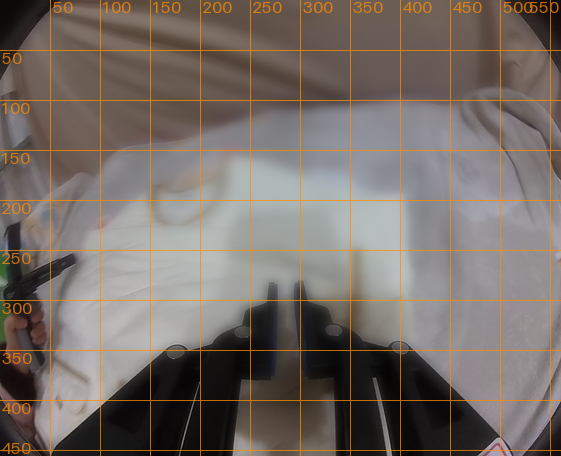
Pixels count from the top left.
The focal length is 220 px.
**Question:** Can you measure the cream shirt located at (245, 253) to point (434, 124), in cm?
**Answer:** Around 37.9 cm, point to point.

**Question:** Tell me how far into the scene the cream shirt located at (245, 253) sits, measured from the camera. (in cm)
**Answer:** Somewhere near 21.9 cm.

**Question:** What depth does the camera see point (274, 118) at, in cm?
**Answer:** Estimated at 39.8 cm.

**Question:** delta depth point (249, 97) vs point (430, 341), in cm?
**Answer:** About 24.4 cm.

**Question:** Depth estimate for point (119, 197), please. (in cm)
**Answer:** Point (119, 197) sits about 44.4 cm away.

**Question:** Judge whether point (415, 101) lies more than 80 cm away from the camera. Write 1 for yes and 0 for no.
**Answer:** 0

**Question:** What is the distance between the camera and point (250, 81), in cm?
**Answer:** Roughly 35.0 cm.

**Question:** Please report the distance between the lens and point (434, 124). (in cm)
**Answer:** Its depth is about 27.6 cm.

